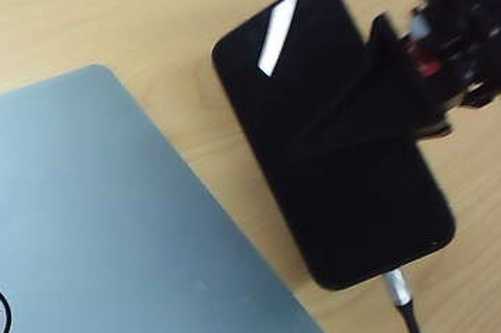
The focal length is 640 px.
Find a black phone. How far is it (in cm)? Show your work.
Position in the image: (362, 204)
Endpoints: (264, 10), (393, 268)
Apparent size = √((393 − 264)² + (268 − 10)²) = 288 px
Actual size ≈ 16.9 cm
Depth = focal length × actual size / apparent size = 640 × 16.9 / 288 = 37.6 cm
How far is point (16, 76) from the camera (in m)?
0.42
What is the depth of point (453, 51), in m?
0.30
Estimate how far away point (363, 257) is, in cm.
34.5
